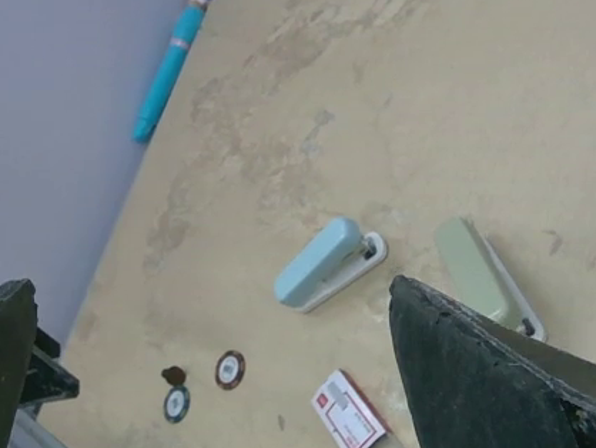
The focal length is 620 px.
What's the end-to-end length of the stapler @ (342, 253) in millimetres? Answer in a sentence.
The overall length of the stapler @ (342, 253) works out to 101 mm.
What's the distance from my viewpoint to the stapler @ (342, 253) in millimetres? Answer in a sentence.
The stapler @ (342, 253) has a depth from the camera of 524 mm.
